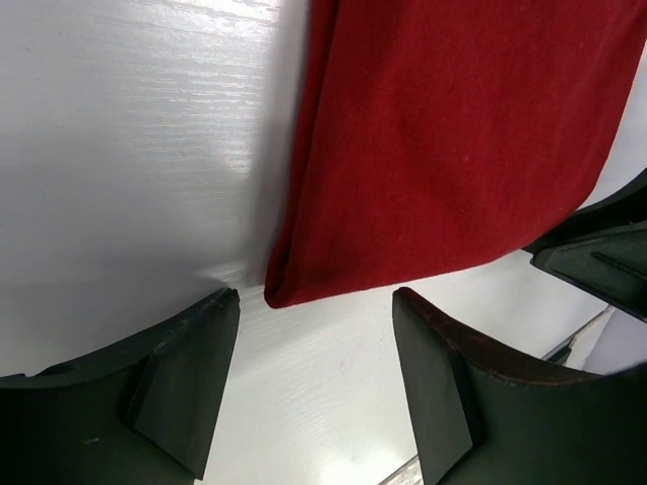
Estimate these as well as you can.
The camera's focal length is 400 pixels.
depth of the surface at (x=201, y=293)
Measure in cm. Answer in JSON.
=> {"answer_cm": 14.0}
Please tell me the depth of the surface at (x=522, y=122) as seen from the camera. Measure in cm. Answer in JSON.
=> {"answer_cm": 18.6}
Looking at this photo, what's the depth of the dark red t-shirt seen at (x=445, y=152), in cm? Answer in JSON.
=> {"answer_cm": 15.6}
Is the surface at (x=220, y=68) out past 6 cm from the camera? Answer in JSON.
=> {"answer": true}
